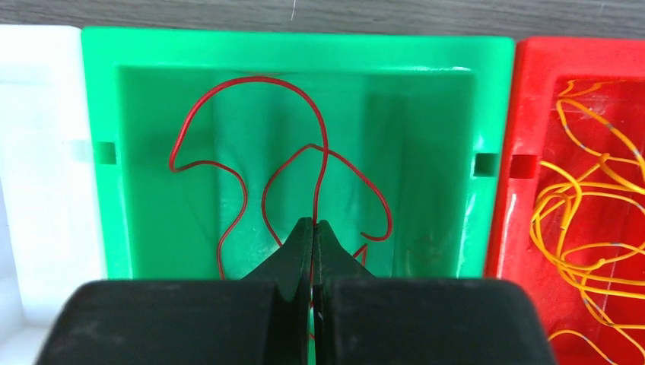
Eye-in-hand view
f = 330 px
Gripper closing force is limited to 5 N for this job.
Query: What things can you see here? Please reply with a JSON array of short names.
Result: ["white bin", "green bin", "red bin", "red cable", "orange-yellow cables", "black gripper", "grey wood-look surface"]
Query: If I'm looking through this camera, how far away is the white bin @ x=38, y=152?
Result: 17.6 centimeters
Query: Quick check: how far is the white bin @ x=38, y=152 from the green bin @ x=296, y=49?
Result: 17.0 centimeters
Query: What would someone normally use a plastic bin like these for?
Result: It is normally used for storing, sorting or carrying small items.
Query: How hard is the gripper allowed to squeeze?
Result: Up to 5 N
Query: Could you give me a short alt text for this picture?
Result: A dark gripper reaches over a row of colourful plastic bins with thin cables lying in some of them.
